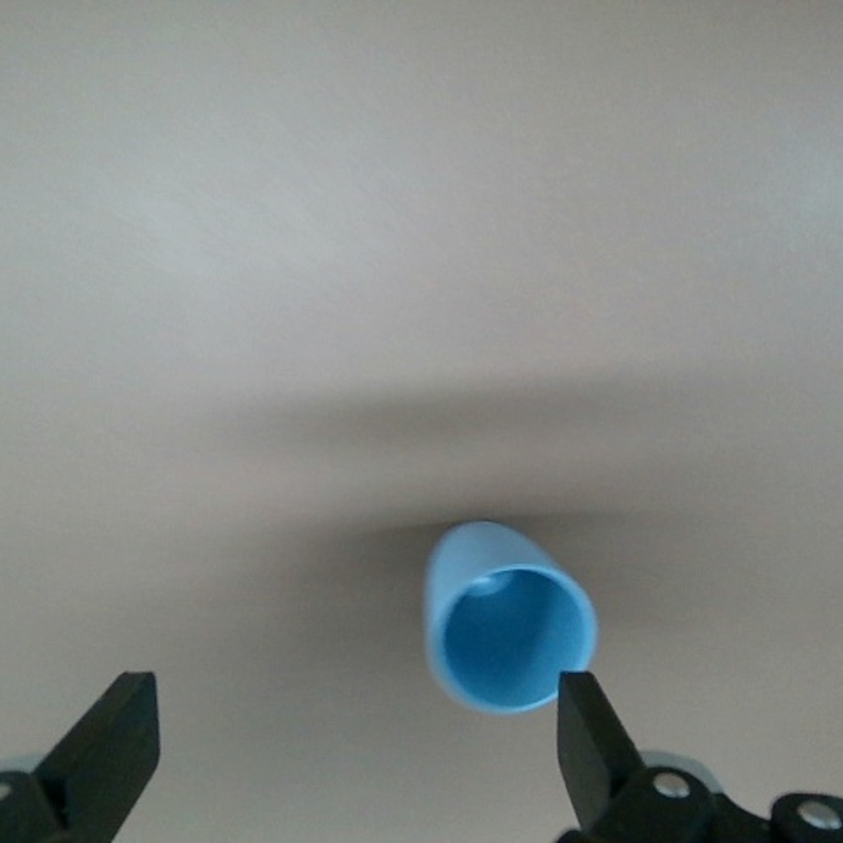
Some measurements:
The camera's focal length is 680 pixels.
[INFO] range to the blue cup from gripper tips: 22.6 cm
